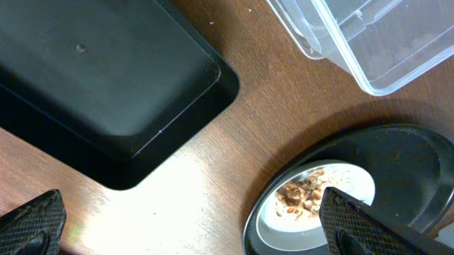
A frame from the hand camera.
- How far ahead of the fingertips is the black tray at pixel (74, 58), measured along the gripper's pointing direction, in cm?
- Roughly 17.9 cm ahead of the tips.
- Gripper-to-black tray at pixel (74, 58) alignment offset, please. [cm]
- Shift 11.7 cm to the left and 0.5 cm up.
